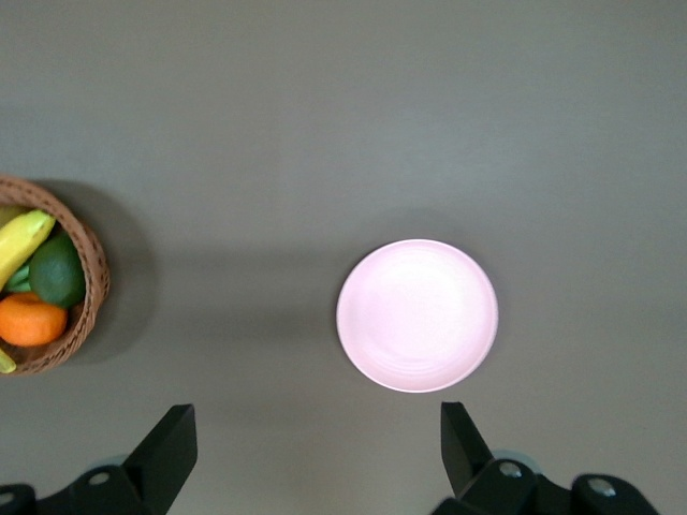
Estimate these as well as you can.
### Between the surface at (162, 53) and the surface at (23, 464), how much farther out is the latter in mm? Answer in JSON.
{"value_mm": 84}

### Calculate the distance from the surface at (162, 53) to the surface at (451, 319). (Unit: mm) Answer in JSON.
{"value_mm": 489}

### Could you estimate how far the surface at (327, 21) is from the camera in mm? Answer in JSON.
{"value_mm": 494}

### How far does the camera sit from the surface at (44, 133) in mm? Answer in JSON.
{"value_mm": 528}

